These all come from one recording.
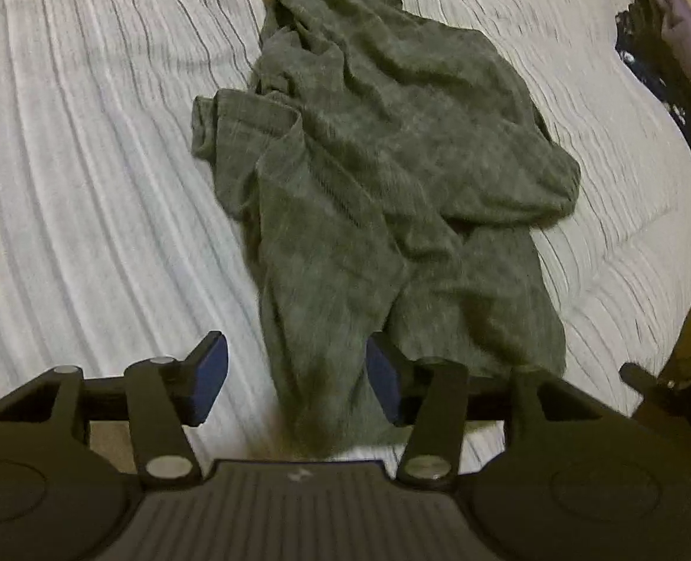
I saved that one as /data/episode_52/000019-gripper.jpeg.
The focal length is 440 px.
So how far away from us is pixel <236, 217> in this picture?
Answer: The camera is 21.3 cm from pixel <236, 217>.
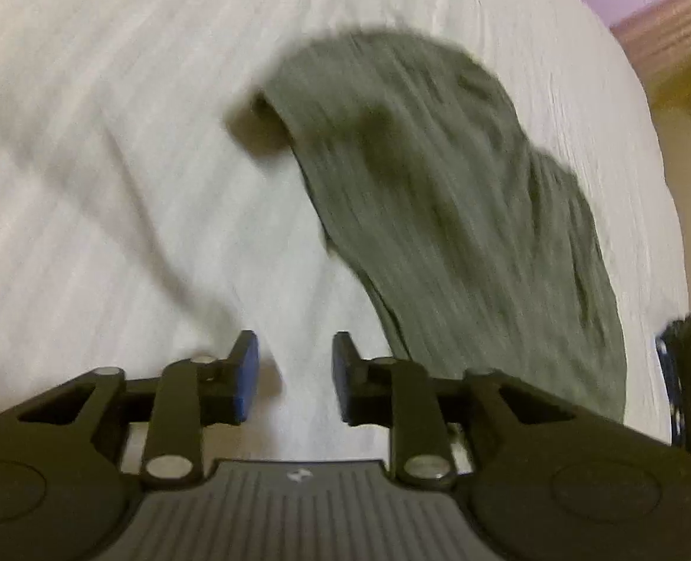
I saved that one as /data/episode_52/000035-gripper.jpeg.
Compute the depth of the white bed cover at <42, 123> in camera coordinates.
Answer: Around 15.0 cm.
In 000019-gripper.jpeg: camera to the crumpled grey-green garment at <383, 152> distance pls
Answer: About 25.8 cm from the camera.
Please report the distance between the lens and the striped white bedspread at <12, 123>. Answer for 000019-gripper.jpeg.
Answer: Roughly 16.4 cm.
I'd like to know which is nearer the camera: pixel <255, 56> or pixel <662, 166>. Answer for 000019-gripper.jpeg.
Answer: Pixel <255, 56> is nearer.
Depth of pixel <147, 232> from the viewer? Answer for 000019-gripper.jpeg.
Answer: Close to 19.0 cm.
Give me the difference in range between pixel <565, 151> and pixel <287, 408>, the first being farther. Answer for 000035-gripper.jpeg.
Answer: Looks like 29.0 cm.
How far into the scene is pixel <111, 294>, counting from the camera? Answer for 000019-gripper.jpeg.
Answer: Looks like 17.7 cm.
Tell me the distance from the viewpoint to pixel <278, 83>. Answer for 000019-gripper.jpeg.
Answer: About 23.9 cm.
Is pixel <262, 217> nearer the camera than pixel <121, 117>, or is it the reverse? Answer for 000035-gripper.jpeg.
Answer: It's pixel <121, 117>.
